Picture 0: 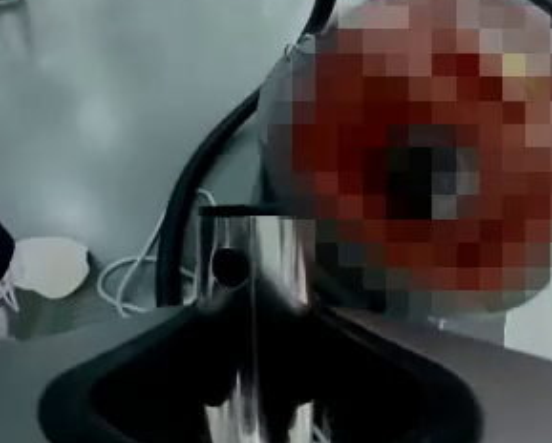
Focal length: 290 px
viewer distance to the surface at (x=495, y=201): 12.9 cm
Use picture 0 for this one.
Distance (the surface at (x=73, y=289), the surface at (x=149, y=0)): 113.1 cm
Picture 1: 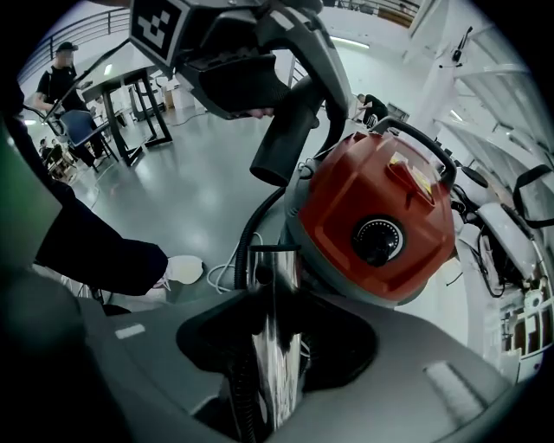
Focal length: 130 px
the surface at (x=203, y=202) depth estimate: 60.4 cm
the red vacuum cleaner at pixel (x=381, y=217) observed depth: 9.1 cm
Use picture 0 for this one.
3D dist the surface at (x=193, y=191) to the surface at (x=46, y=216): 28.9 cm
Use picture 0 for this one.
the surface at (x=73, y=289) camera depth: 42.0 cm
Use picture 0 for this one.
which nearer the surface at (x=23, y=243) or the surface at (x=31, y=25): the surface at (x=23, y=243)
